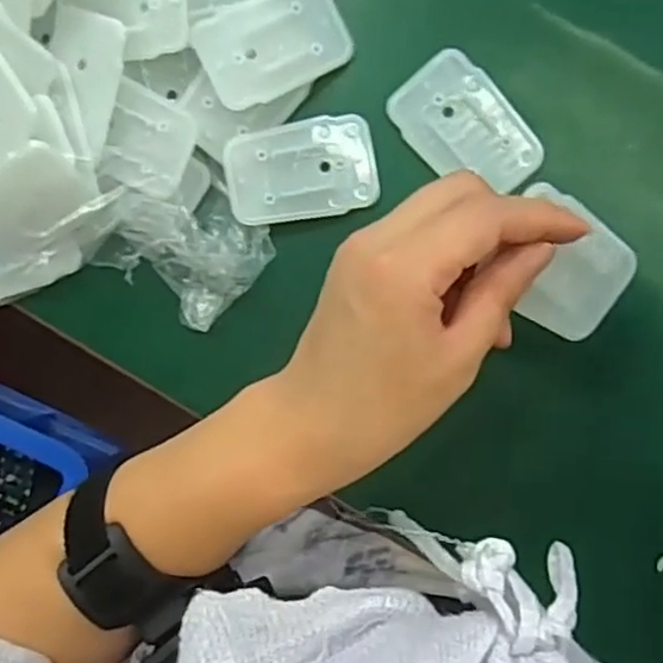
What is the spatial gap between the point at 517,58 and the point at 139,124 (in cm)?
17.8

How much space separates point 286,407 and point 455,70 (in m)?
0.185

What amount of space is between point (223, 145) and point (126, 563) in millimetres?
194

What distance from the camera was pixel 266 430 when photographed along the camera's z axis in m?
0.265

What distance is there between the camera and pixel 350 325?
24.8 cm

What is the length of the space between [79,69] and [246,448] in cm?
19.7

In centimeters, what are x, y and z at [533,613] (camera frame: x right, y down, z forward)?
(5.8, 8.2, 21.4)

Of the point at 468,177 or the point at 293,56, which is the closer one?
the point at 468,177

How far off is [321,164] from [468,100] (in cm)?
7.4

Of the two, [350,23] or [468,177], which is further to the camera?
[350,23]

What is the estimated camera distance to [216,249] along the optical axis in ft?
1.171

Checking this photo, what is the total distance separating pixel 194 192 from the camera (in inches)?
14.14

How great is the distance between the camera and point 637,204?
13.80 inches

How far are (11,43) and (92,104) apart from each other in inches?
1.60

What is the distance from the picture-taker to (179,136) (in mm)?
343

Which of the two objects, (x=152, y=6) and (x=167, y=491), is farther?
(x=152, y=6)

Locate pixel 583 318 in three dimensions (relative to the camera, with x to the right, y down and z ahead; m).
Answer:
(0.102, -0.005, 0.304)

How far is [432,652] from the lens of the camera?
0.670ft

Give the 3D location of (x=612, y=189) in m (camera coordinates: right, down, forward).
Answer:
(0.131, -0.066, 0.351)

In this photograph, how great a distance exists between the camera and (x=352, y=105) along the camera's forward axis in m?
0.353

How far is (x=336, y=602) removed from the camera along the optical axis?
23.1 centimetres
